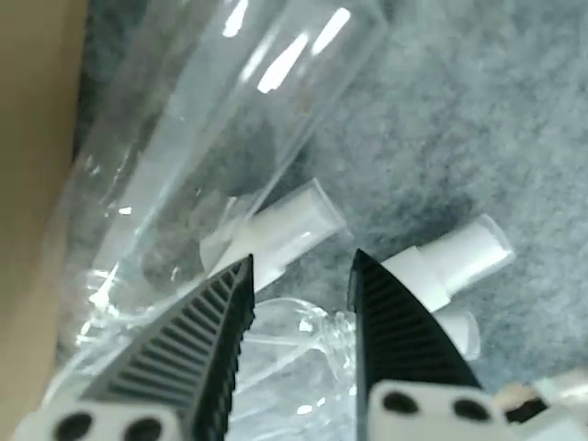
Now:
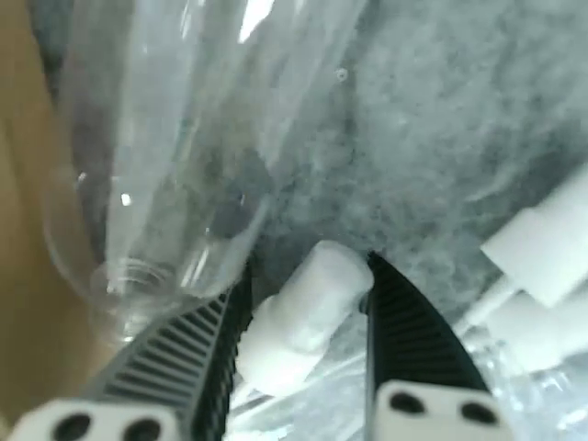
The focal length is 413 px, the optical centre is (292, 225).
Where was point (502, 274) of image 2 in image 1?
hidden
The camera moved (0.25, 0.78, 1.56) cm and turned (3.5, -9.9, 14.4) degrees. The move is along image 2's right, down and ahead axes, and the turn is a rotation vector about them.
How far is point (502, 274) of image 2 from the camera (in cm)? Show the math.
In image 1: hidden, so can't triangulate
Depth by eye ~ 13.1 cm
